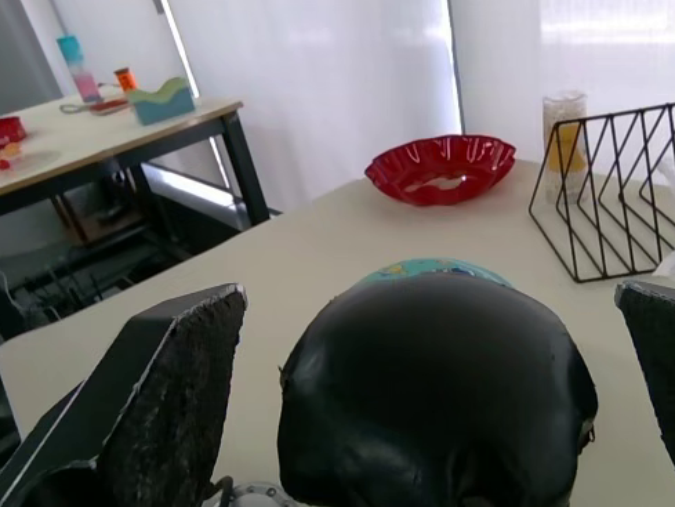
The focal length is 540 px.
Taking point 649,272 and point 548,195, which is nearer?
point 649,272

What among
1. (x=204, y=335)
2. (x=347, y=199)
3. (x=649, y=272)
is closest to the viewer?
(x=204, y=335)

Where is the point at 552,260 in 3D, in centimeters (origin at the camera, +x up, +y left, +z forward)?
(-0.9, -25.5, 62.3)

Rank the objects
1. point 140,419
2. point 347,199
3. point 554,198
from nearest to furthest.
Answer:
point 140,419 → point 554,198 → point 347,199

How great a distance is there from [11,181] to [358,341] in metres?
1.526

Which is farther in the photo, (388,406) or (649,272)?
(649,272)

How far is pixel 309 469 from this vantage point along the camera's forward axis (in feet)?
0.227

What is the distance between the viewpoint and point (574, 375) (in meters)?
0.073

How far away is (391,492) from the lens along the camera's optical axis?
0.063m

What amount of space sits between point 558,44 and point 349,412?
3.194 feet

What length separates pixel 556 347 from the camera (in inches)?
2.96

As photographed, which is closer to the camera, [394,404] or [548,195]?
[394,404]

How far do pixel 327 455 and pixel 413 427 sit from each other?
0.012 metres

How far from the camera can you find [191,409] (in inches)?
3.06

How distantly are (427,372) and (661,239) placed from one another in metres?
0.652

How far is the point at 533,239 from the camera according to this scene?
0.675 m

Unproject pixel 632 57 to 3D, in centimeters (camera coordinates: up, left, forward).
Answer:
(29.9, -45.0, 79.3)

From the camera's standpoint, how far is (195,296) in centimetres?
9.0

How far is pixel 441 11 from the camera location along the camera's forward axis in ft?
3.555

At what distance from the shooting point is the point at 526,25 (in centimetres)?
92.5

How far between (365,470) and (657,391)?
2.18 inches

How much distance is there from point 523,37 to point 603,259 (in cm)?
52.4

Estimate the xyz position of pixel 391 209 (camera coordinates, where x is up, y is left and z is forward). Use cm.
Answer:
(6.9, -8.7, 86.5)
